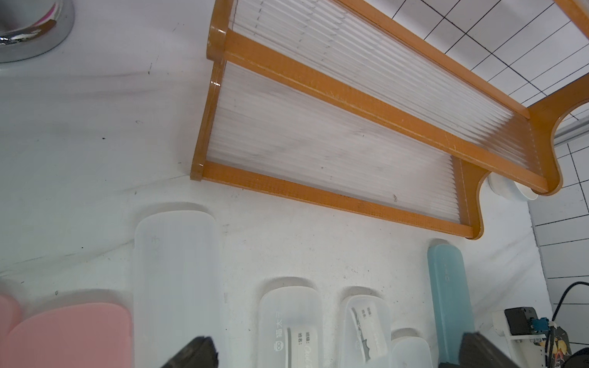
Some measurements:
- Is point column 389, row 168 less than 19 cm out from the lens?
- No
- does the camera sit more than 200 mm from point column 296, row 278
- Yes
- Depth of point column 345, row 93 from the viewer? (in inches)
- 9.4 in
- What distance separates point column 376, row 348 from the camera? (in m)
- 0.330 m
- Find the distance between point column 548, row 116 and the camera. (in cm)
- 36.5 cm
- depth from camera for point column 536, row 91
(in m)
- 0.528 m
